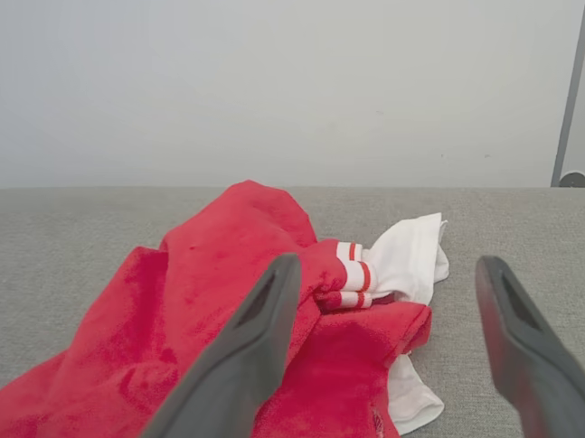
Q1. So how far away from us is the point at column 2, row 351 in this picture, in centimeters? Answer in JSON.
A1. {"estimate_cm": 32.1}

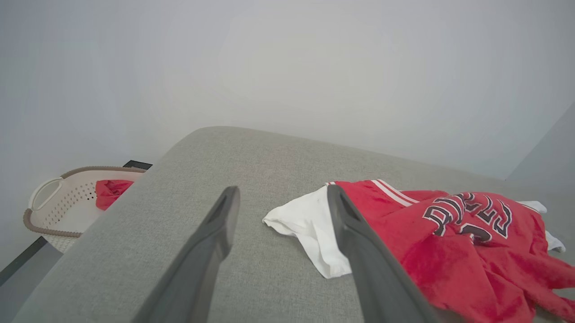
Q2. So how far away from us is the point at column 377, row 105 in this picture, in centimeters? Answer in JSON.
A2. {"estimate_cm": 63.5}

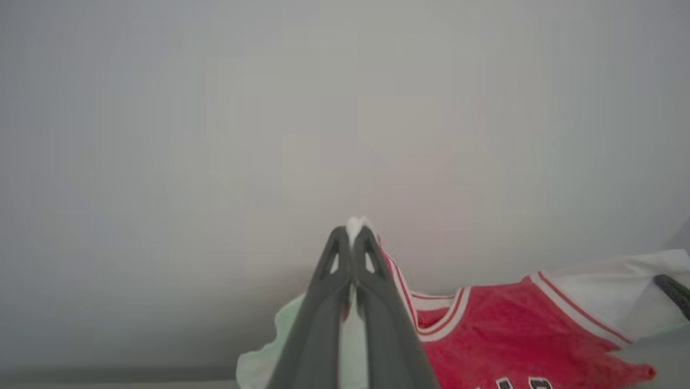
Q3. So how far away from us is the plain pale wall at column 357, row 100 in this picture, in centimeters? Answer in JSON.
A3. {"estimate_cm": 24.0}

